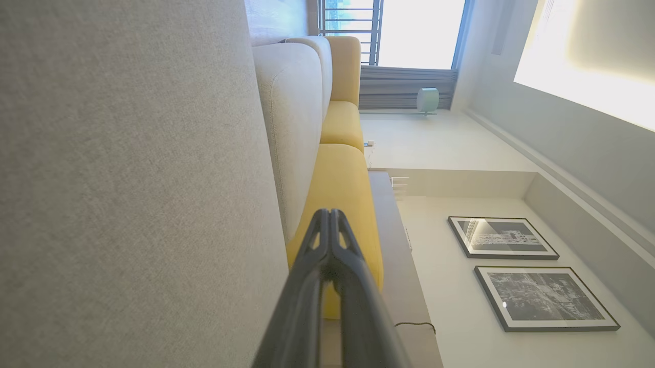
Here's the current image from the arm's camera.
> Less than 1.8 meters between the lens and the point at (x=389, y=94)? Return JSON.
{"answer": false}
> So is the point at (x=378, y=37) further from the camera than 2 meters, would you say? Return JSON.
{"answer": true}
> quick check: the point at (x=389, y=46) or the point at (x=401, y=175) closer to cam? Return JSON.
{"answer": "point at (x=401, y=175)"}
